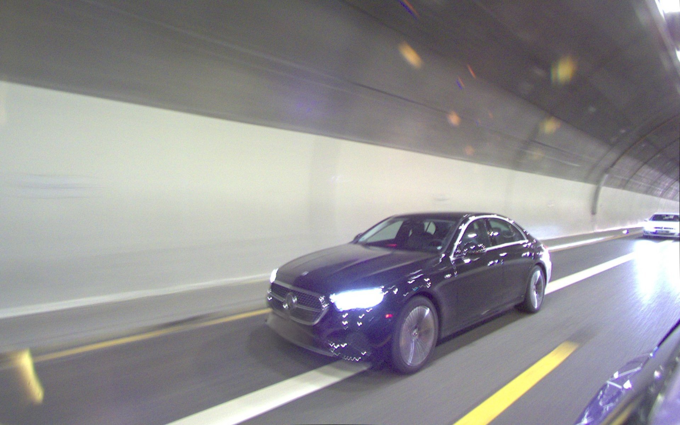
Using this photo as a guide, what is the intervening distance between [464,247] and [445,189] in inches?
310

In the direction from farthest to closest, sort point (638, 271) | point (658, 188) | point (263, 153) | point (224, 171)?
point (658, 188) → point (638, 271) → point (263, 153) → point (224, 171)

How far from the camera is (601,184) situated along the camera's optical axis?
74.7 feet

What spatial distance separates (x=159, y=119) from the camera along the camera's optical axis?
231 inches

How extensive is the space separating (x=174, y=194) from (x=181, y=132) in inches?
40.9

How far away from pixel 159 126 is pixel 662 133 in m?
29.4

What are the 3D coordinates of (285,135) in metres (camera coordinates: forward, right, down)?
(7.40, -1.05, -1.47)

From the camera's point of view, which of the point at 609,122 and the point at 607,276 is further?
the point at 609,122

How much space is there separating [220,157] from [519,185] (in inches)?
521

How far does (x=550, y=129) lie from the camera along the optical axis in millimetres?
14485

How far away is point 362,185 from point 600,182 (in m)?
21.2

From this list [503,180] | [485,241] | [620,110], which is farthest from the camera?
[620,110]

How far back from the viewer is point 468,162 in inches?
476

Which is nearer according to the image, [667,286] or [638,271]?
[667,286]

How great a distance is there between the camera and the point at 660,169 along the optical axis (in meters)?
30.7

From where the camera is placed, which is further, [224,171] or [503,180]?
[503,180]

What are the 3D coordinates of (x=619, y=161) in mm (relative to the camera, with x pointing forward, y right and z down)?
(22457, 18143, -2889)

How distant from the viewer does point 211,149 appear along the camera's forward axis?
6.52 m

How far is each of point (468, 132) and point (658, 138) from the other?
67.5 ft

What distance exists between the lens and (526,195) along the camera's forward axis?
1573cm

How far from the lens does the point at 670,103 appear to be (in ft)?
60.3

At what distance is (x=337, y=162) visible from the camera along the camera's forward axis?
8.46m

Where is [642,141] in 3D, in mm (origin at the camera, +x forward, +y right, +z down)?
(22270, 19481, -4052)
